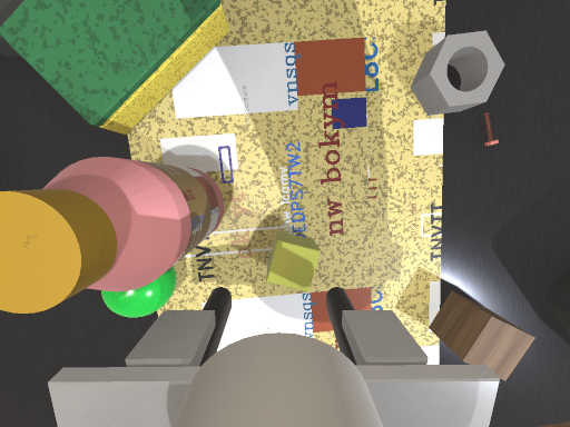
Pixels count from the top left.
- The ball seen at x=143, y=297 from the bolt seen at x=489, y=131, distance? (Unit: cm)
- 23.9 cm
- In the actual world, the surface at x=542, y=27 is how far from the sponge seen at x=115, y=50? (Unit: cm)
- 25.9 cm
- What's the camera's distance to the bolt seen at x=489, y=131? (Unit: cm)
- 15.8 cm
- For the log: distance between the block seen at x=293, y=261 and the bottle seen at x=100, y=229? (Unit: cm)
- 9.9 cm
